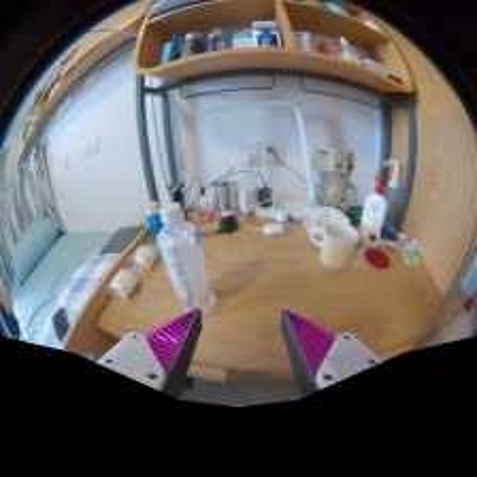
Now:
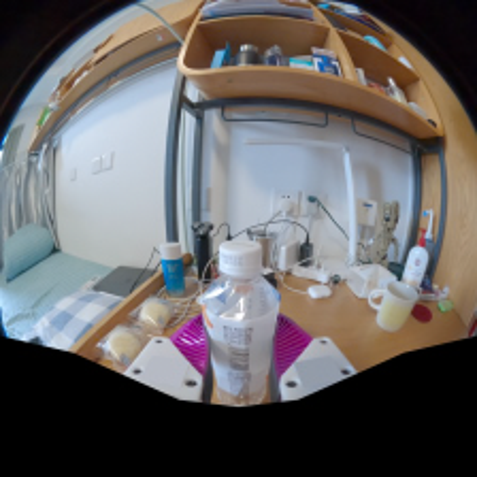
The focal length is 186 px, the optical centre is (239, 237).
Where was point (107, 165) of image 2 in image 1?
[95, 148]
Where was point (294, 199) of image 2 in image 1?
[254, 151]
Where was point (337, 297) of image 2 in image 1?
[291, 233]
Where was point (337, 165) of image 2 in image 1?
[293, 118]
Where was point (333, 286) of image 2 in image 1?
[288, 224]
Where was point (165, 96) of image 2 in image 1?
[134, 81]
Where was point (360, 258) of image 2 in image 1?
[322, 200]
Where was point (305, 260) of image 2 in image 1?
[262, 203]
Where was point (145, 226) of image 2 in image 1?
[135, 191]
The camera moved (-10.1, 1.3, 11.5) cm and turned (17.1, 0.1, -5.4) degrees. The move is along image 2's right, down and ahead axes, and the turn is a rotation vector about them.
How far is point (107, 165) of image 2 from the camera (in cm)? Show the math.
Same point in image 1: (95, 148)
Lens distortion: too large to triangulate
Depth ≈ 64.7 cm
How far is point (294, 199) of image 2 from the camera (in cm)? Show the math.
Same point in image 1: (254, 151)
Lens distortion: too large to triangulate
Depth ≈ 56.3 cm
